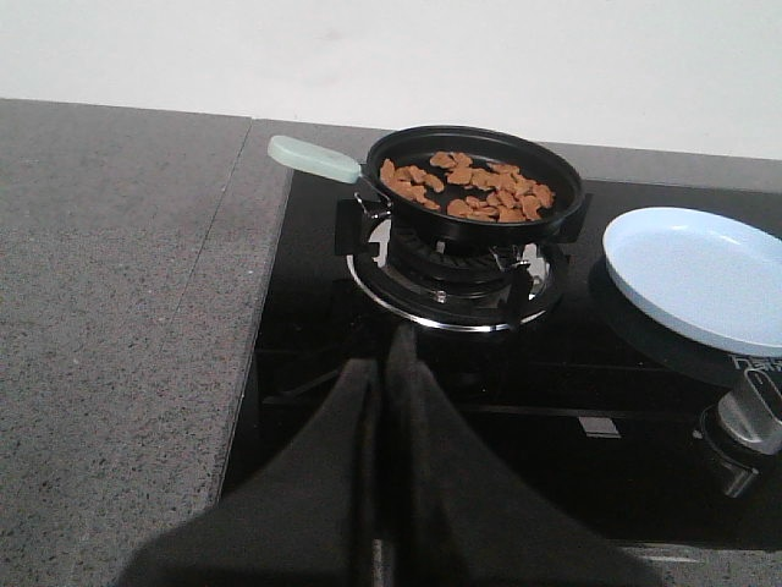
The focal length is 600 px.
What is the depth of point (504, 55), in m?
0.67
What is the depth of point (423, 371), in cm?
11.3
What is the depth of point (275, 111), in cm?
70.3
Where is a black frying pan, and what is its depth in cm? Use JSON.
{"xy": [413, 146], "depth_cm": 50.3}
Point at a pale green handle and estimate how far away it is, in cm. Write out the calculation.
Location: (302, 155)
Edge pixels: (268, 145), (359, 173)
Apparent size = sqrt((359 - 268)^2 + (173 - 145)^2) = 95 px
True size ≈ 6.1 cm
Distance from the camera = focal length * true size / apparent size = 600 * 6.1 / 95 = 38.5 cm
